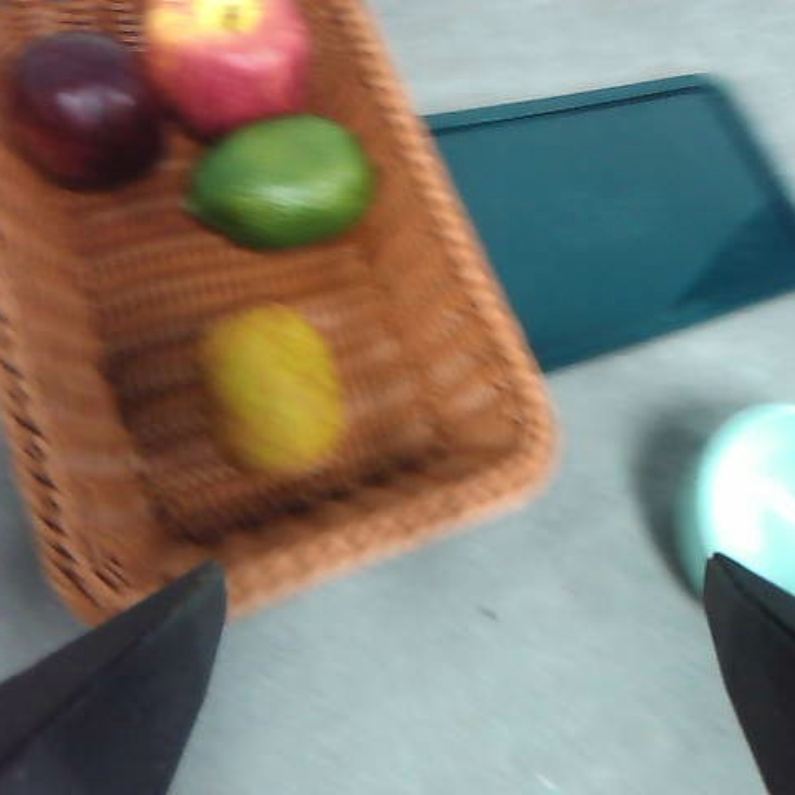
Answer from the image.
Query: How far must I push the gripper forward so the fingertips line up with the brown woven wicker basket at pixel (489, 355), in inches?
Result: 8.2 inches
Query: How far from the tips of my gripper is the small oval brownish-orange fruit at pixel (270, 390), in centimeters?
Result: 19.1 centimeters
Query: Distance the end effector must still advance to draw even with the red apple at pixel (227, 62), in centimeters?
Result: 24.7 centimeters
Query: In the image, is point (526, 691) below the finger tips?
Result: Yes
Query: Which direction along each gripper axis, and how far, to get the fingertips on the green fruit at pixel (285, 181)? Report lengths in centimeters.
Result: 8.0 centimeters to the left, then 4.5 centimeters up, then 23.4 centimeters forward
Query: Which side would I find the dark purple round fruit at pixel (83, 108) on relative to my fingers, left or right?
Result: Left
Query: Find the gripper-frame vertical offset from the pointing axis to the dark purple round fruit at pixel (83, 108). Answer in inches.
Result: 2.9 inches up
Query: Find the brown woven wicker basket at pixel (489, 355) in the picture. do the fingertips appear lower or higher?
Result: Lower
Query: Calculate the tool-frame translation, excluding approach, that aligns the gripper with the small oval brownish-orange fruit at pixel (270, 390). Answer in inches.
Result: 3.1 inches to the left, then 1.1 inches down
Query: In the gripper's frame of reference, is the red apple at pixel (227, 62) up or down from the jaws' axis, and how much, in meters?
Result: 0.093 meters up
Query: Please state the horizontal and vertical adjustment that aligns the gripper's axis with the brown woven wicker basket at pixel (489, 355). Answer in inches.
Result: 0.3 inches to the right, then 1.0 inches down
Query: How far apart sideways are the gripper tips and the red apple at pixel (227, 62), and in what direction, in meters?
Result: 0.103 meters to the left
